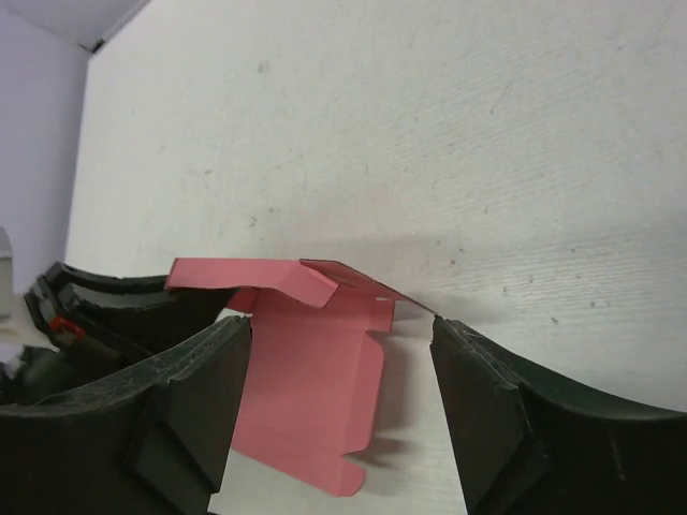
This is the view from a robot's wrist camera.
The depth of the point at x=385, y=231 is 12 inches.
Looking at the point at x=281, y=367 and the point at x=147, y=44, what sits nearer the lens is the point at x=281, y=367.
From where the picture was taken, the point at x=528, y=369 is about 4 inches away.
As far as I can tell, the point at x=313, y=420 is 11 inches from the camera.
The distance from the camera to the point at x=35, y=266 comes out to 28 inches.
As far as I can tell, the point at x=165, y=43 is 24 inches from the camera.
